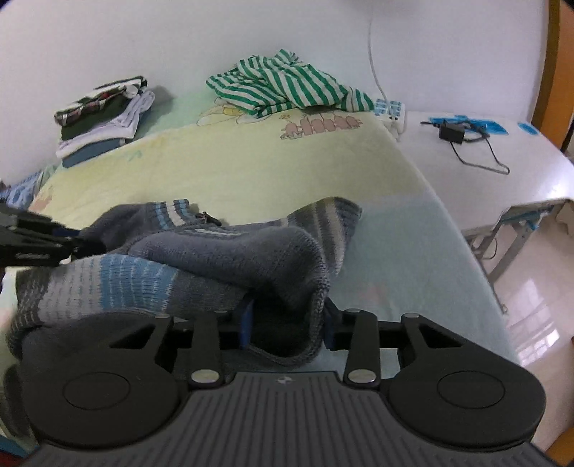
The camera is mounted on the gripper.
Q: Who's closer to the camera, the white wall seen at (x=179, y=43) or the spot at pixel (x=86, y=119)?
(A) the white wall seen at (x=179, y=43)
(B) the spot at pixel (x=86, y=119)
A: B
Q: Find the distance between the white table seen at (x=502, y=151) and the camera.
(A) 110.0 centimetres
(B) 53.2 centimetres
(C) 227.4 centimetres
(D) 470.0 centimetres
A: B
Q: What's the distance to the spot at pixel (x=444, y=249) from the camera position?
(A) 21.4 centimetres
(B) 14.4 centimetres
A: A
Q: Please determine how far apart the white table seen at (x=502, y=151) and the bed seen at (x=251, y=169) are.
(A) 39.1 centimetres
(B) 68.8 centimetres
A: B
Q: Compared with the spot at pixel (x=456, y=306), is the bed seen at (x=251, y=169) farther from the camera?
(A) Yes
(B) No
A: A
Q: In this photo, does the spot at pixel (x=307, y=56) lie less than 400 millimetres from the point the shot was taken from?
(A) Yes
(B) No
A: B
